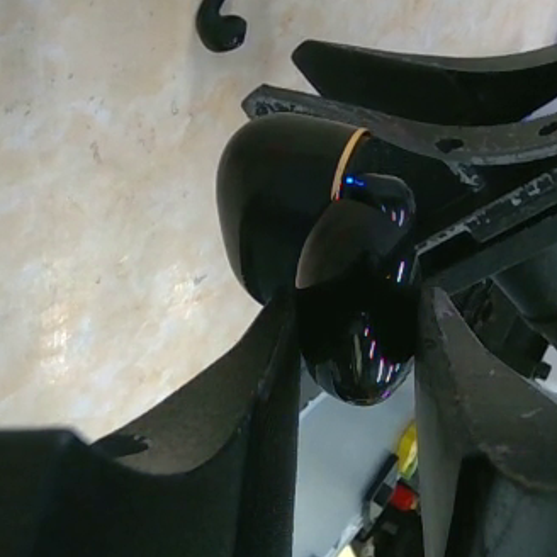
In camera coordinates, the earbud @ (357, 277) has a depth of 5 in.
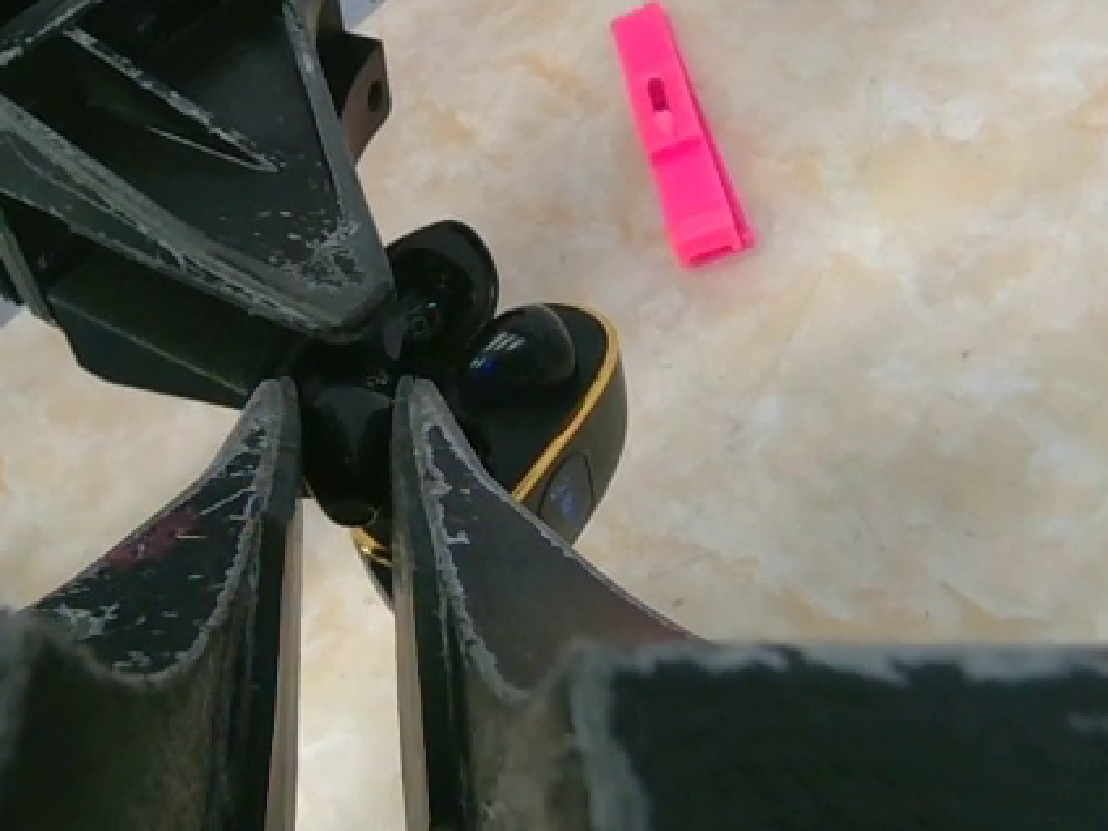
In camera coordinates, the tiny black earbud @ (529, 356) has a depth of 7 in.
